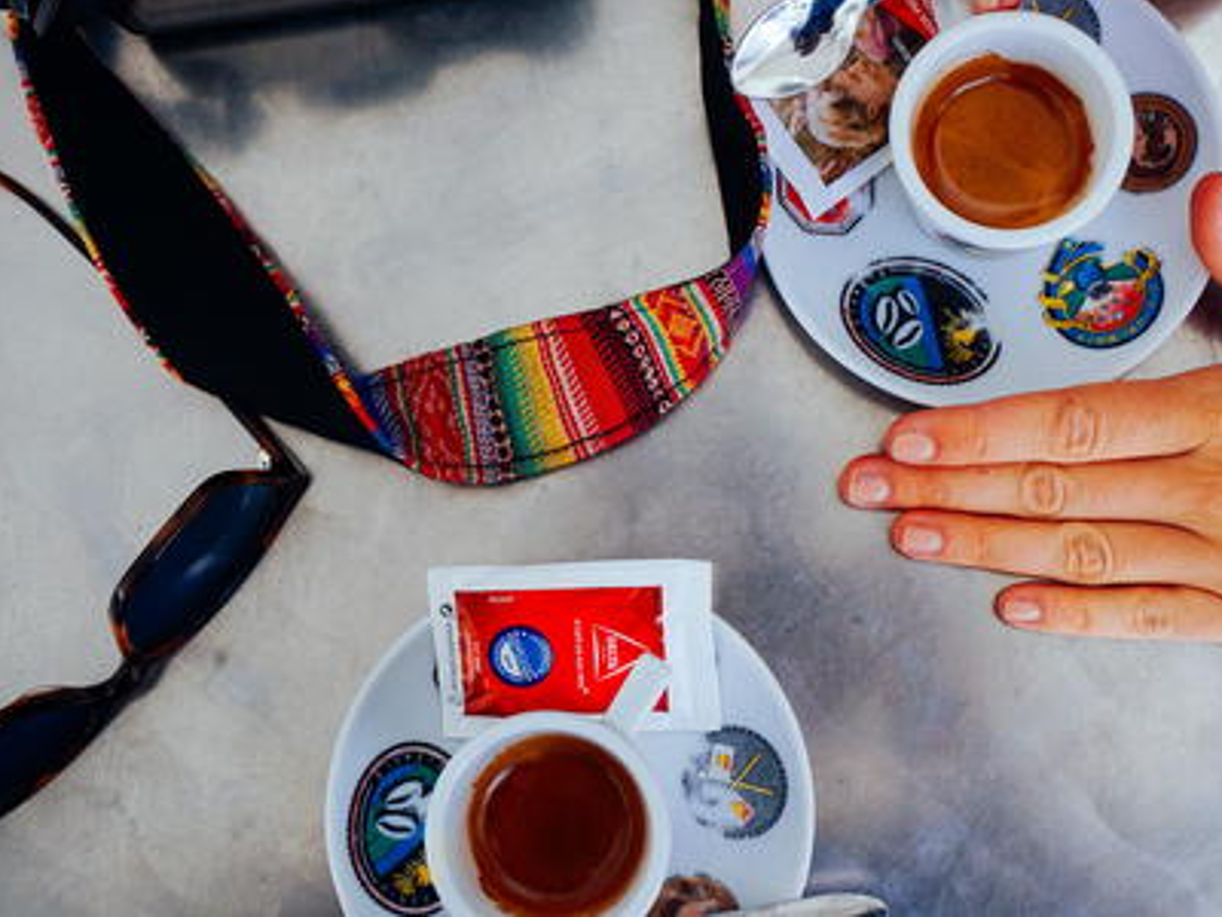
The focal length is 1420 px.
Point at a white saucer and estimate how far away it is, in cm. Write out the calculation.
Pixel: (691, 768)
Opposite edges: (325, 793), (808, 787)
Size in pixels = √((808 - 325)² + (793 - 787)²) = 483 px
Physical size ≈ 11.8 cm
Depth = focal length · physical size / size in pixels = 1420 · 11.8 / 483 = 34.7 cm
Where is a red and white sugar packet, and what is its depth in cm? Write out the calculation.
Pixel: (572, 640)
Opposite edges: (438, 643), (710, 637)
Size in pixels = √((710 - 438)² + (643 - 637)²) = 272 px
Physical size ≈ 6.7 cm
Depth = focal length · physical size / size in pixels = 1420 · 6.7 / 272 = 35.0 cm
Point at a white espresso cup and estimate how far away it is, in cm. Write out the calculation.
Pixel: (1046, 56)
Opposite edges: (893, 148), (1128, 93)
Size in pixels = √((1128 - 893)² + (148 - 93)²) = 241 px
Physical size ≈ 5.8 cm
Depth = focal length · physical size / size in pixels = 1420 · 5.8 / 241 = 34.2 cm
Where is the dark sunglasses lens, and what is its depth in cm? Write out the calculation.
Pixel: (200, 560)
Opposite edges: (126, 646), (279, 478)
Size in pixels = √((279 - 126)² + (646 - 478)²) = 227 px
Physical size ≈ 5.8 cm
Depth = focal length · physical size / size in pixels = 1420 · 5.8 / 227 = 36.3 cm
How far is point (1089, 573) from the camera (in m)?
0.362
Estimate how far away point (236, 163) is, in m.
0.383
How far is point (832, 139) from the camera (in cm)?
36.0
